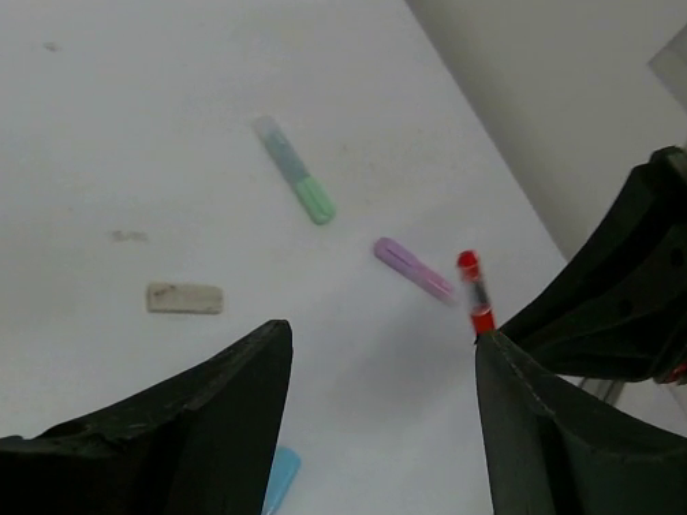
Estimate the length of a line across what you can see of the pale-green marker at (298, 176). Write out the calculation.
Real span ≈ 12.2 cm
Opposite edges: (260, 118), (328, 221)
Span in the image = √((328 - 260)² + (221 - 118)²) = 123 px
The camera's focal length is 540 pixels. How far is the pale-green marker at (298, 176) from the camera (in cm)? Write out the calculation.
Distance = focal length × real span / span in the image = 540 × 12.2 / 123 = 53.6 cm
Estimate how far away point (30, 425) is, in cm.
32.0
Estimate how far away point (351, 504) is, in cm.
43.5
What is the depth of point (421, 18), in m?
0.86
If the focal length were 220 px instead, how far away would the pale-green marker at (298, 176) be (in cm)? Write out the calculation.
Distance = focal length × real span / span in the image = 220 × 12.2 / 123 = 21.8 cm
